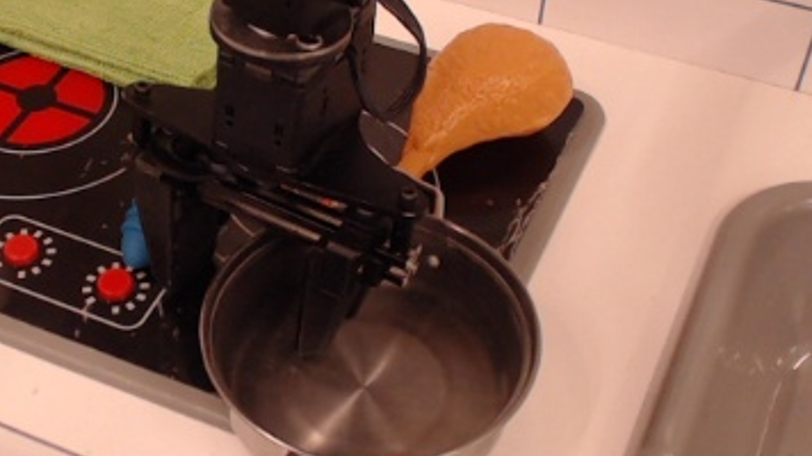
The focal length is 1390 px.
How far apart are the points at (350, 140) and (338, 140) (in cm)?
0.4
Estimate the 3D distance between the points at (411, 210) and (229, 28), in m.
0.075
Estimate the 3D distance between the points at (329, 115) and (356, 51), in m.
0.021
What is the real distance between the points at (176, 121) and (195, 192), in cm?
2.8
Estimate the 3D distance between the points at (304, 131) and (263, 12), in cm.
4.1
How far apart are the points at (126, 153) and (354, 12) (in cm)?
9.3
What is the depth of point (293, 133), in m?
0.399
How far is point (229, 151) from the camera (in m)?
0.414
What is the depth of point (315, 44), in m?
0.380
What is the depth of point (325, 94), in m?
0.407
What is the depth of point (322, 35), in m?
0.384
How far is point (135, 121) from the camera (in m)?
0.440
